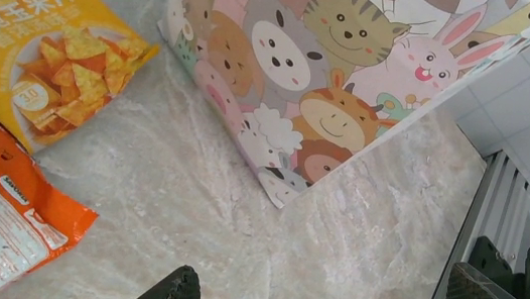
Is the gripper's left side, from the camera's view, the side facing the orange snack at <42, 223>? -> Yes
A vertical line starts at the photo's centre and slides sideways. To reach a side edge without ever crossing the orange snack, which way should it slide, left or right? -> Right
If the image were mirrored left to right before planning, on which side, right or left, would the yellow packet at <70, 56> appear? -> Right
